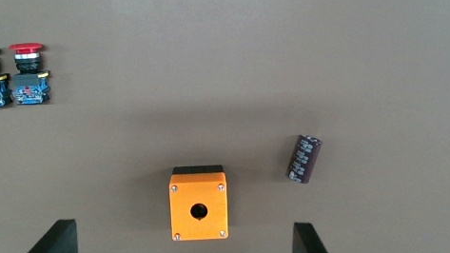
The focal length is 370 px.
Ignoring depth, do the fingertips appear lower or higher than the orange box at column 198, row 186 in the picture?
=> Lower.
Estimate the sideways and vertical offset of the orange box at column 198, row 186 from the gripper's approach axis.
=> 4 mm left and 87 mm down.
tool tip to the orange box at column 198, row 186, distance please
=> 305 mm.
